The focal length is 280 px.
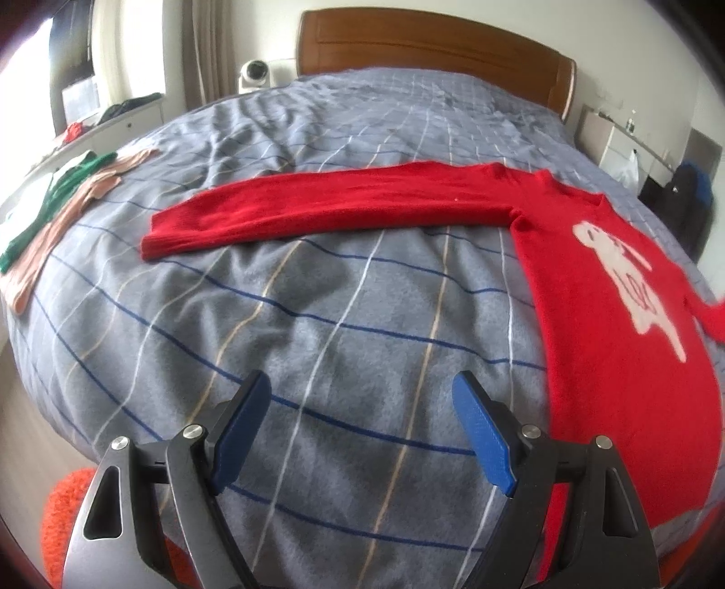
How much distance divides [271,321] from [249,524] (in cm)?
9.3

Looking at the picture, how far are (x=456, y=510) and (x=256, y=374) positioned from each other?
95 mm

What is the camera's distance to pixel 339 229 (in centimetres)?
18.1

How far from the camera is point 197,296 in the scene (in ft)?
0.442

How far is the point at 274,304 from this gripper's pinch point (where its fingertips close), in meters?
0.054

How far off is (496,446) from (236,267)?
155 millimetres

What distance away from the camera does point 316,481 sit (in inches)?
3.48

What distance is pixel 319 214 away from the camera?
180 millimetres

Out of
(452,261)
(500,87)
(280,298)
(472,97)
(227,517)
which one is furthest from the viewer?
(500,87)

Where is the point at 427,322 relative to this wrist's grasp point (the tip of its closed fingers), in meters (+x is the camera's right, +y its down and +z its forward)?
(0.034, -0.023, 0.006)

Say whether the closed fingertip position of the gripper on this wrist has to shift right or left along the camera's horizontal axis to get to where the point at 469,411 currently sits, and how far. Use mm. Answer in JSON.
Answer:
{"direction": "right", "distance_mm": 40}

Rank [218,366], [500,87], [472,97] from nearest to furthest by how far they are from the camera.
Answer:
[218,366], [472,97], [500,87]

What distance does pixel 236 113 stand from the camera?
0.456 metres

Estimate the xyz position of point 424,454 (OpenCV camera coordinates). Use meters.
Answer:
(0.026, 0.062, 0.097)

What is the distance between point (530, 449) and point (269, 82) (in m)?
2.190

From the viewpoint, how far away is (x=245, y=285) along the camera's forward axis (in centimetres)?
14.5

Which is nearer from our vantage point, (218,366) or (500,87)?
(218,366)

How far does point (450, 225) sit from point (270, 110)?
20.75 inches

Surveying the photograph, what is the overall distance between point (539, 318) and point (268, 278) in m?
0.161

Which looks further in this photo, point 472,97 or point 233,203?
point 472,97

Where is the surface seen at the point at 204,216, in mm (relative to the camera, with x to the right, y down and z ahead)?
(-119, -63, 184)

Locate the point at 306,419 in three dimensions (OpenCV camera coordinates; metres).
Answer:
(-0.021, 0.048, 0.103)

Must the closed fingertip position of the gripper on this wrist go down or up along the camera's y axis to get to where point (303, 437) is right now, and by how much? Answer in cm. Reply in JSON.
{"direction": "down", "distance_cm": 1.9}

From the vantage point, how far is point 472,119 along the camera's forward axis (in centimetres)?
65.7

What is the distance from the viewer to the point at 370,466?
0.093m

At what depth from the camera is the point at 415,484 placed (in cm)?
8.9

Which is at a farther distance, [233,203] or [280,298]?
[233,203]
